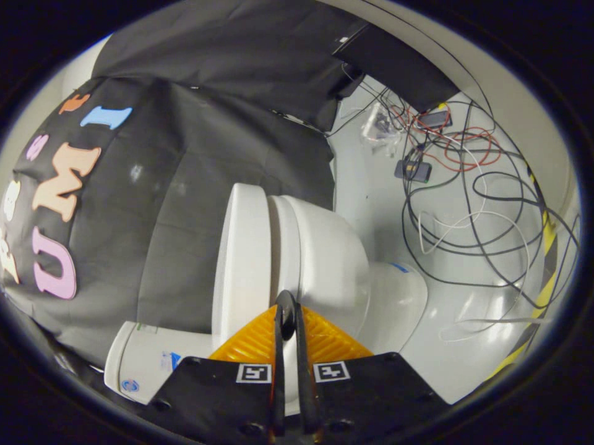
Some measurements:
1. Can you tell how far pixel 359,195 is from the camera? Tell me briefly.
Seen from the camera, pixel 359,195 lies at a depth of 27.6 in.
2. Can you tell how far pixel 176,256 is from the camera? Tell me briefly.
Seen from the camera, pixel 176,256 lies at a depth of 24.8 in.
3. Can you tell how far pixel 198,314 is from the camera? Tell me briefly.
Seen from the camera, pixel 198,314 lies at a depth of 24.5 in.
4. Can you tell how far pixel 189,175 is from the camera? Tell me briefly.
Seen from the camera, pixel 189,175 lies at a depth of 27.8 in.
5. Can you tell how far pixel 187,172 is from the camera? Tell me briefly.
Seen from the camera, pixel 187,172 lies at a depth of 27.7 in.
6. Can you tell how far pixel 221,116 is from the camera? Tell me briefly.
Seen from the camera, pixel 221,116 lies at a depth of 29.8 in.
